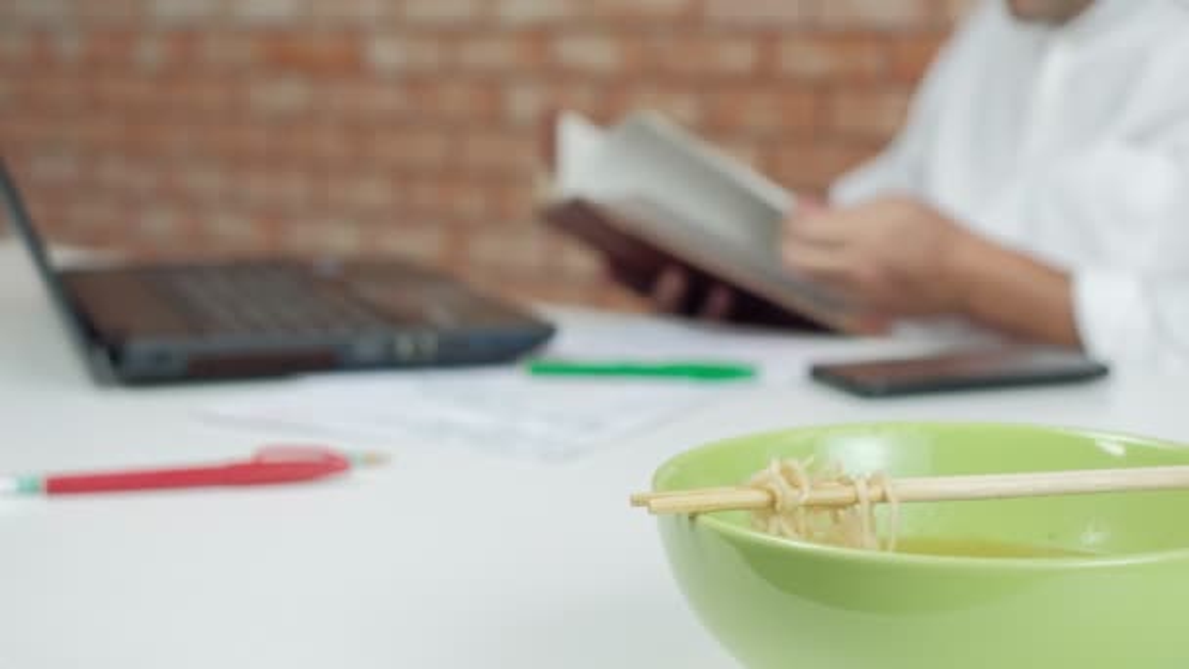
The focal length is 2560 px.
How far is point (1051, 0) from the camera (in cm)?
171.9
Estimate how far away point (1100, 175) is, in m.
1.703
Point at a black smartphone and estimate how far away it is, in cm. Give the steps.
Position in the image: (963, 370)
Edges: (814, 378), (1103, 366)
Apparent span = √((1103 - 814)² + (378 - 366)²) = 289 px
Real span ≈ 14.7 cm
Distance = focal length · real span / apparent span = 2560 · 14.7 / 289 = 130.2 cm
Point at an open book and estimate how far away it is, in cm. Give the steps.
Position in the image: (681, 216)
Edges: (556, 141), (865, 321)
Apparent span = √((865 - 556)² + (321 - 141)²) = 358 px
Real span ≈ 21.5 cm
Distance = focal length · real span / apparent span = 2560 · 21.5 / 358 = 153.7 cm
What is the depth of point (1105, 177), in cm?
169.9
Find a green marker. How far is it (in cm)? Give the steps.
Position in the image: (646, 370)
Edges: (528, 366), (757, 372)
Apparent span = √((757 - 528)² + (372 - 366)²) = 229 px
Real span ≈ 11.9 cm
Distance = focal length · real span / apparent span = 2560 · 11.9 / 229 = 133.0 cm
